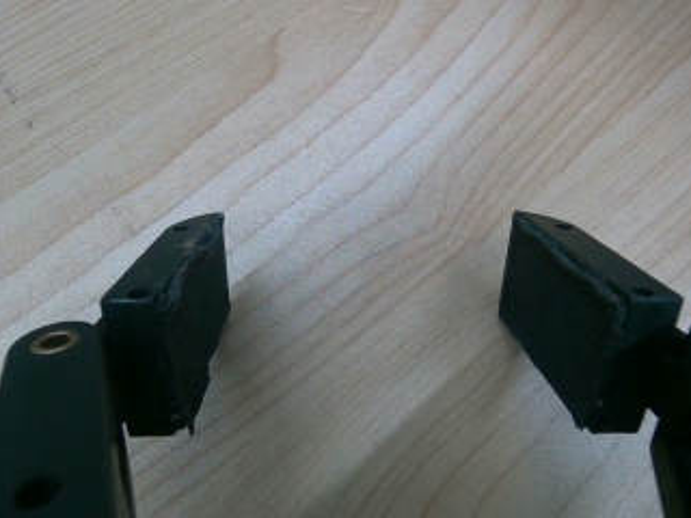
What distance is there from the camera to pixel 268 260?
0.11m

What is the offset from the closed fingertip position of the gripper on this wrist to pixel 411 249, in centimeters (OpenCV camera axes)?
(1.3, 0.2, 0.4)

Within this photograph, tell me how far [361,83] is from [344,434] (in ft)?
0.30

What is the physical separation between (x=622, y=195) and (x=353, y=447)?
0.293 ft

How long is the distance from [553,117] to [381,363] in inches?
3.19

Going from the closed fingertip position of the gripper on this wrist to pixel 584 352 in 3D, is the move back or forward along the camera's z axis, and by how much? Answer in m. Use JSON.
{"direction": "back", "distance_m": 0.038}

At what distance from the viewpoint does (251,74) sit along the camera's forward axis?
0.13m

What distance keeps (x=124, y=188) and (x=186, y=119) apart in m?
0.03

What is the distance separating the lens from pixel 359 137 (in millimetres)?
123

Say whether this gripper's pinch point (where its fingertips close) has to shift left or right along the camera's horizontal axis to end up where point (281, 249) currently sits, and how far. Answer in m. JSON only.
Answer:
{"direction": "left", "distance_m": 0.017}

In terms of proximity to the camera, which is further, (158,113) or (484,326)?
(158,113)

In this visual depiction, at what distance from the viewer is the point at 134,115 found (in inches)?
4.96

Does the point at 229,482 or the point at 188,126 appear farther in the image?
the point at 188,126

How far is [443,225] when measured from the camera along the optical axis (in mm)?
114

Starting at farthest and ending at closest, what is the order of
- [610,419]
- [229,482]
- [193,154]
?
[193,154] → [229,482] → [610,419]

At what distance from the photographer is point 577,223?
11.4 centimetres

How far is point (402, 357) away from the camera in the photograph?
0.10 m

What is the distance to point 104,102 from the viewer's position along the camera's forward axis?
0.13m

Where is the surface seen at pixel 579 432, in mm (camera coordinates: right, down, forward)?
(48, 36, 96)

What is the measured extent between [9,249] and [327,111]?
86 millimetres

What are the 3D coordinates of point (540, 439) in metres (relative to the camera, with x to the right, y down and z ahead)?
(0.040, 0.037, 0.096)

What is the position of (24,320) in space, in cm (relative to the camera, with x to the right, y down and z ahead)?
(-7.3, 1.4, 10.4)

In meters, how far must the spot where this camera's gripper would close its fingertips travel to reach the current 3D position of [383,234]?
0.009

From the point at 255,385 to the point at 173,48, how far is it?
0.10 m

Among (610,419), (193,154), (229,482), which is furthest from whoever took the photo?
(193,154)

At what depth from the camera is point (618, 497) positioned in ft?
0.30

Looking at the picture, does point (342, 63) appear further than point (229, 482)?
Yes
